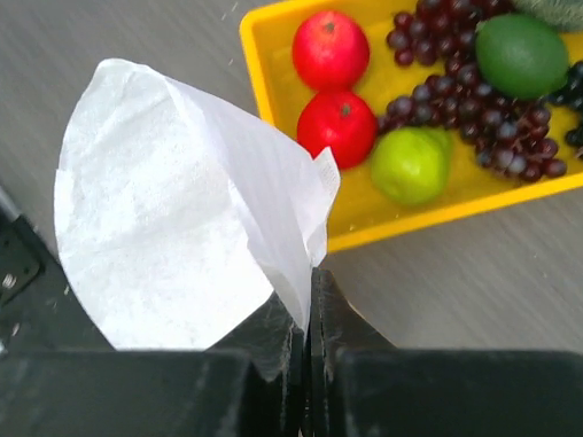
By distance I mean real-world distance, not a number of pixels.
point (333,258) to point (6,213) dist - 37.1 centimetres
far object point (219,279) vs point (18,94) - Point (18,94)
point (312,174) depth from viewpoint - 15.6 centimetres
